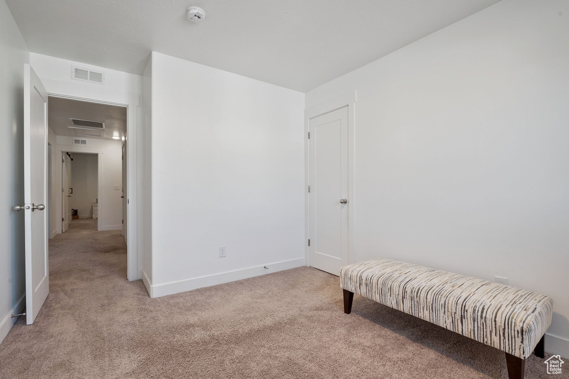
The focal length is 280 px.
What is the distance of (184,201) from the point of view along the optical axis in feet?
9.36

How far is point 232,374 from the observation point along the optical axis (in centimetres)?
152

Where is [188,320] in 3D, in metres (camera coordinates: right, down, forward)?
(-0.75, 1.02, 2.18)

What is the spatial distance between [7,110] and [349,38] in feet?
8.85

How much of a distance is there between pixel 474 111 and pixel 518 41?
1.61 ft

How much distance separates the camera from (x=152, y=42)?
2.49 metres

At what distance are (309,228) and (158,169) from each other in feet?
6.51

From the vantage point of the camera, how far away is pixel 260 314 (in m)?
2.28

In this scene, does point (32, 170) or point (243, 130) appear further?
point (243, 130)

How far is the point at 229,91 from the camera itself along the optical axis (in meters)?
3.17

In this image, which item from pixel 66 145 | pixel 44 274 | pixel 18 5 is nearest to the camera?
pixel 18 5

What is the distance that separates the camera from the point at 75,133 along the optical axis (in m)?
6.29

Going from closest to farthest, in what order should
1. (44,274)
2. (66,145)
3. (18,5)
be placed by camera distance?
(18,5), (44,274), (66,145)

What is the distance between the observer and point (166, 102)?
9.04 ft

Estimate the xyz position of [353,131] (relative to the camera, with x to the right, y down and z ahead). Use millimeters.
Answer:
(753, -640, 3061)

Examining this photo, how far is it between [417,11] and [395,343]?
237 cm

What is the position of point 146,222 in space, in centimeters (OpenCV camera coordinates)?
(-146, 35, 295)

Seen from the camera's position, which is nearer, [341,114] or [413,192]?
[413,192]

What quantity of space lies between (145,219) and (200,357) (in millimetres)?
1763

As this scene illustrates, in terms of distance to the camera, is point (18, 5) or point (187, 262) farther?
point (187, 262)

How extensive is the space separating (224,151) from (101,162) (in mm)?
5635

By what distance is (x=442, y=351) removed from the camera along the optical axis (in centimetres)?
176

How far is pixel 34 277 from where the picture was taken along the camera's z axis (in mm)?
2189
